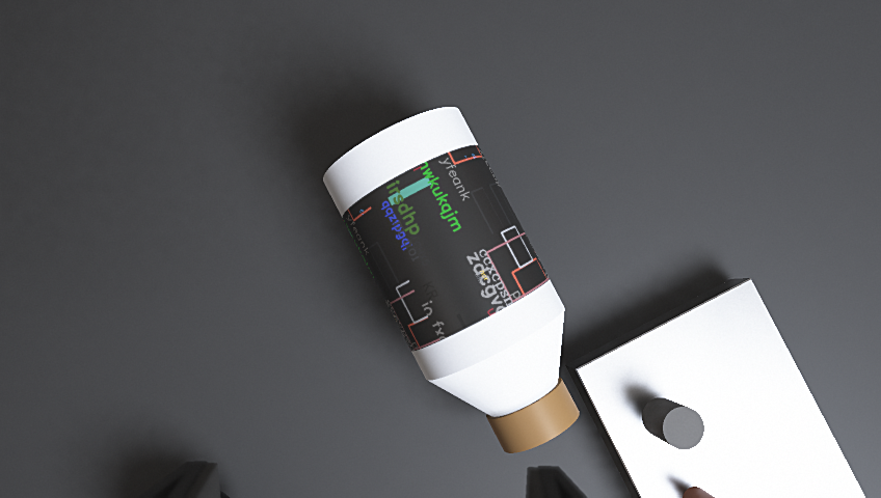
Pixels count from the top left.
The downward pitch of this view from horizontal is 85°.
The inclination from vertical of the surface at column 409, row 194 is 80°.
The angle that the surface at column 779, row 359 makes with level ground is 0°.
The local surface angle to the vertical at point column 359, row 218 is 37°.
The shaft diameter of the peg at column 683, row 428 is 1.5 centimetres.
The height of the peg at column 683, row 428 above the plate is 2.0 centimetres.
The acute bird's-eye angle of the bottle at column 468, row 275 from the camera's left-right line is 62°.
